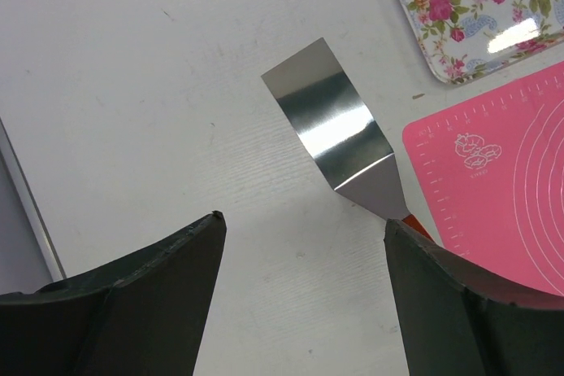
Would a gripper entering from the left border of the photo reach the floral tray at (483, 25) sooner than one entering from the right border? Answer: no
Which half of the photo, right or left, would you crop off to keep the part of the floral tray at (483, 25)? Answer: left
